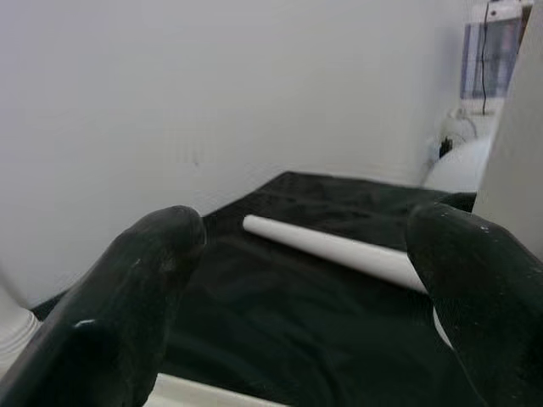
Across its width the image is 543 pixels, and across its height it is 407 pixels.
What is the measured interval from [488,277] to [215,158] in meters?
0.616

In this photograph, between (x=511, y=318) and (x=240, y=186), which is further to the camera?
(x=240, y=186)

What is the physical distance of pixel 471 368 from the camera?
0.244ft

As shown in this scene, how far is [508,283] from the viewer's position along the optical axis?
6.3cm

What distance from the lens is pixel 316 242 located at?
1.657 ft

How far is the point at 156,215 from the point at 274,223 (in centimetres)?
51.2

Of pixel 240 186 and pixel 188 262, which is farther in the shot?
pixel 240 186

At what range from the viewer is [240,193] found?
28.40 inches

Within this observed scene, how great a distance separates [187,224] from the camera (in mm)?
90

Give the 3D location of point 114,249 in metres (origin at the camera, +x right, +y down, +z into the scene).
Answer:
(-0.032, 0.009, 0.071)

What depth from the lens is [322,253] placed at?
49.4 centimetres

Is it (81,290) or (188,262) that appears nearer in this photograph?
(81,290)

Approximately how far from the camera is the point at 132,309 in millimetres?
62

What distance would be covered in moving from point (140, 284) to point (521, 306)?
6.8cm

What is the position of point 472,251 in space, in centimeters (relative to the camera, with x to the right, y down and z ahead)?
(4.3, 1.0, 7.3)

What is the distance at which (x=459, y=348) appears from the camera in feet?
0.256

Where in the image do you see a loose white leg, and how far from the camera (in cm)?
(330, 247), 48.2 cm

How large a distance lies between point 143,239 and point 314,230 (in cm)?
54.5
